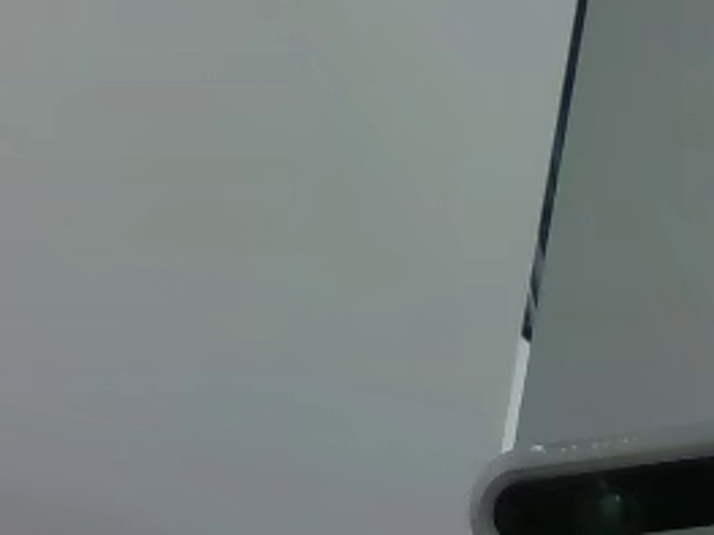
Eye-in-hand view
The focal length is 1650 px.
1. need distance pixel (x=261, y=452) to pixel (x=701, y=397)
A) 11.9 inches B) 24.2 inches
B
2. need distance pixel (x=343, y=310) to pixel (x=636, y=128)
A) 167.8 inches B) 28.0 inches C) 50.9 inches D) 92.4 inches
B
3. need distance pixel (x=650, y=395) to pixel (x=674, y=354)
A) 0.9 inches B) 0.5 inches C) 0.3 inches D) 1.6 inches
D
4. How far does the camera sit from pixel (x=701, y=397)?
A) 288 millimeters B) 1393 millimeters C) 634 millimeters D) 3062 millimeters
B
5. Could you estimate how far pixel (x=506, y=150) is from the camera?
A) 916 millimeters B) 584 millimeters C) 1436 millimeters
A
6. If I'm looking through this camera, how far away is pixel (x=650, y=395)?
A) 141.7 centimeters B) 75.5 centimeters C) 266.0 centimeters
A
